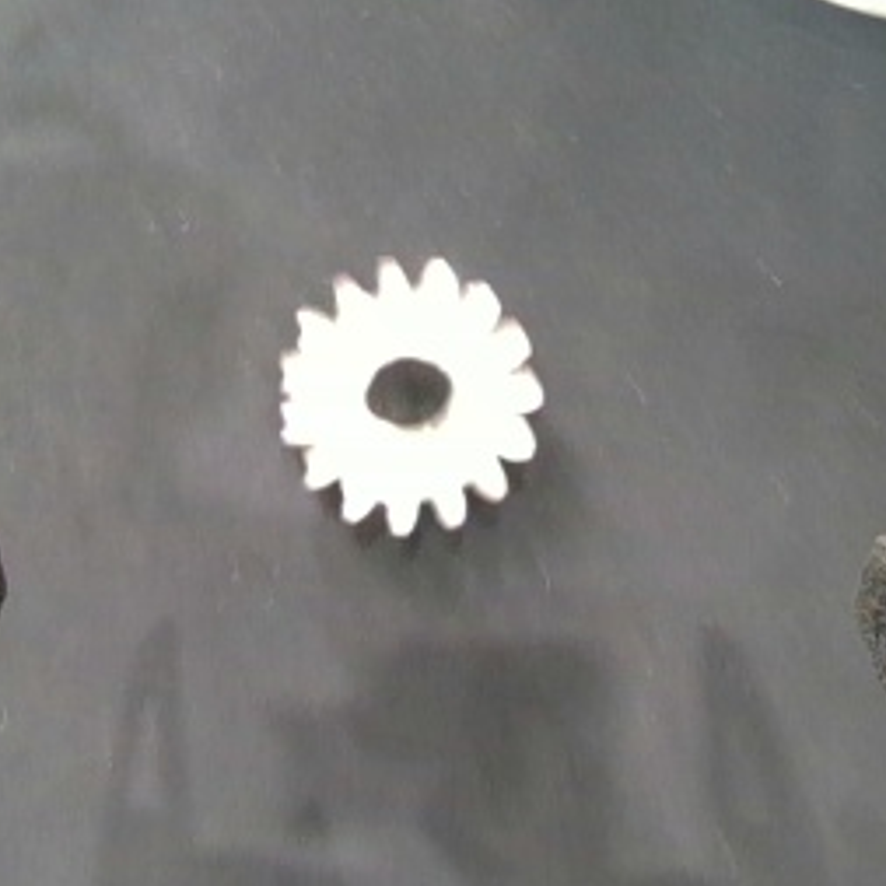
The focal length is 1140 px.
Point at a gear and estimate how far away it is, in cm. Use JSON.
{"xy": [411, 386], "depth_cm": 19.5}
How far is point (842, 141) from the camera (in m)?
0.218
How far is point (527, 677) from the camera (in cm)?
21.3
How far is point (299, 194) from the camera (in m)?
0.219
